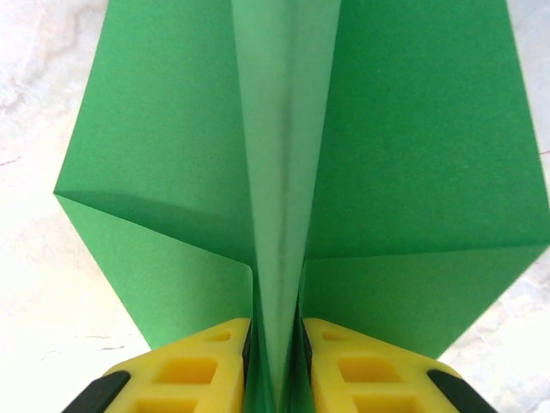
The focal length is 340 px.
> What about the green paper at (415, 301), within 90 mm of the jaw tips? Answer yes or no.
yes
